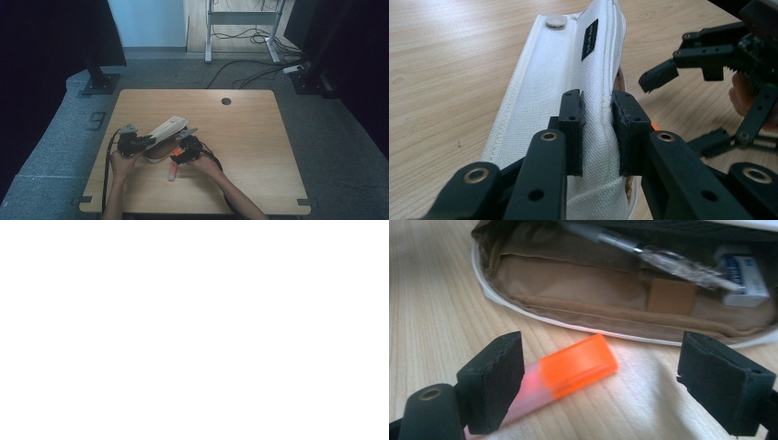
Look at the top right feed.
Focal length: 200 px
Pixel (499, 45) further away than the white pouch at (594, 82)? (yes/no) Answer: Yes
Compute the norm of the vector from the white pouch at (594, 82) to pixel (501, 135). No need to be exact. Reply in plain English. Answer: Pixel (501, 135) lies at a distance from the white pouch at (594, 82) of about 10 centimeters.
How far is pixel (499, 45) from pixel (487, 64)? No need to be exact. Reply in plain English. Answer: The distance of pixel (499, 45) from pixel (487, 64) is about 4 centimeters.
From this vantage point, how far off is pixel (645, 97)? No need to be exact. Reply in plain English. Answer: The camera is separated from pixel (645, 97) by 24 centimeters.
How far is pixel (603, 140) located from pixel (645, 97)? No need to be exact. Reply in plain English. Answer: The Euclidean distance from pixel (603, 140) to pixel (645, 97) measures 17 centimeters.
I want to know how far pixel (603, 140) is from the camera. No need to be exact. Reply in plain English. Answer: In camera coordinates, pixel (603, 140) has a depth of 9 centimeters.
